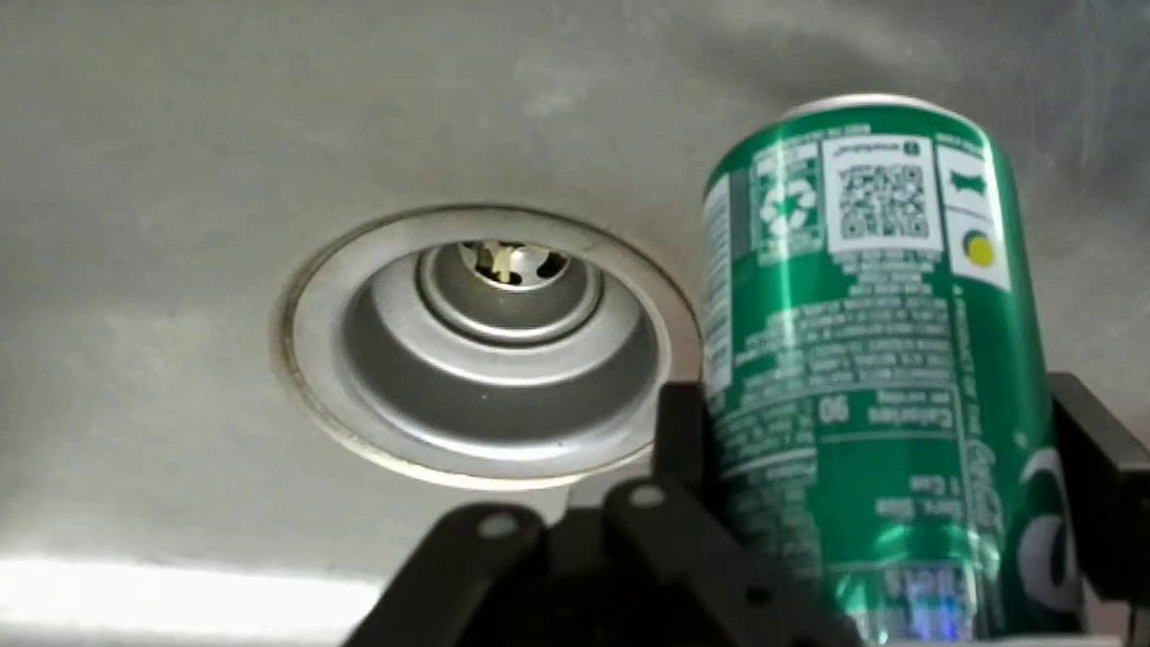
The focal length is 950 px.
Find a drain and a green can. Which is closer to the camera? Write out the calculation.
Drain: pixel (489, 345), depth ≈ 31.1 cm
Green can: pixel (881, 378), depth ≈ 13.5 cm
Depths: 13.5 < 31.1
Closer: green can
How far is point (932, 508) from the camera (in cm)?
12.8
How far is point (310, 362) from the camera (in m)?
0.26
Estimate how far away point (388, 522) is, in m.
0.31
